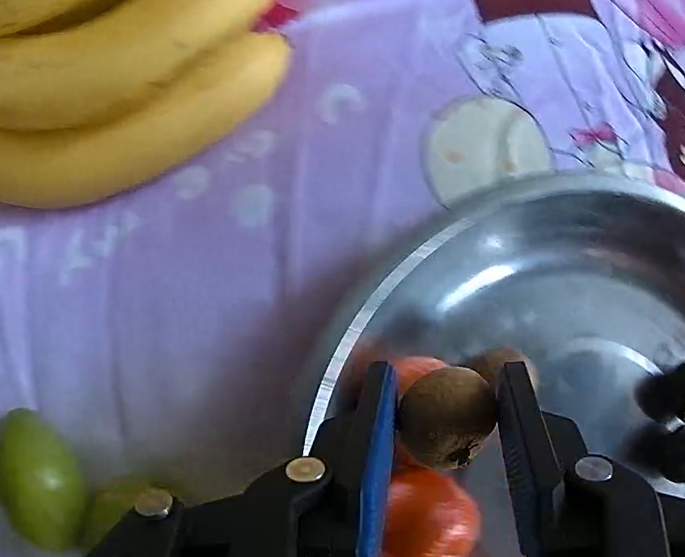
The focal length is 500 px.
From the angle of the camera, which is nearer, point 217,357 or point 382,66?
point 217,357

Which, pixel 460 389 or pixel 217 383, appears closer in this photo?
pixel 460 389

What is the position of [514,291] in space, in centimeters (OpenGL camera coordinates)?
(6.9, -0.5, -19.0)

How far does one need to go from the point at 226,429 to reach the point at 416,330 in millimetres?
80

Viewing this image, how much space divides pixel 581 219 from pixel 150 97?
0.177 metres

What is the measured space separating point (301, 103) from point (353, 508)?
177mm

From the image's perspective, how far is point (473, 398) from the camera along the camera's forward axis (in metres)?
0.113

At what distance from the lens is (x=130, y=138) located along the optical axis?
0.590 ft

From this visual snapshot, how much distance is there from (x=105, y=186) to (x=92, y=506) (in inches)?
4.88

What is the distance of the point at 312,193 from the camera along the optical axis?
19.5 cm

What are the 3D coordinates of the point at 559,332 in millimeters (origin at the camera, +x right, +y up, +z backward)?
(88, -23, -188)

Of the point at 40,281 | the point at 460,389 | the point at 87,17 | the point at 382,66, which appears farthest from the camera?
the point at 382,66

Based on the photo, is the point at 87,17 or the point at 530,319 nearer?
the point at 87,17

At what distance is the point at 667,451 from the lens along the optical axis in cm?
16.1

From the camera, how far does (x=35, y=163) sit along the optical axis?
16.9 centimetres

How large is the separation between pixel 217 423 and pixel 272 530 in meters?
0.111

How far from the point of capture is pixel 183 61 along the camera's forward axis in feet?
0.533

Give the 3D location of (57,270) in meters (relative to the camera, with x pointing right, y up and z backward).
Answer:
(-0.123, 0.001, -0.186)

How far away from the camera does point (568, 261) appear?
19.0cm

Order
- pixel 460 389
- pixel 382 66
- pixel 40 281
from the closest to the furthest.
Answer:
pixel 460 389 < pixel 40 281 < pixel 382 66

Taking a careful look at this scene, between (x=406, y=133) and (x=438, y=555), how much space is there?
0.535ft

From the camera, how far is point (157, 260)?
18.9 cm

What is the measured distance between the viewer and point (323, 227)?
7.50 inches
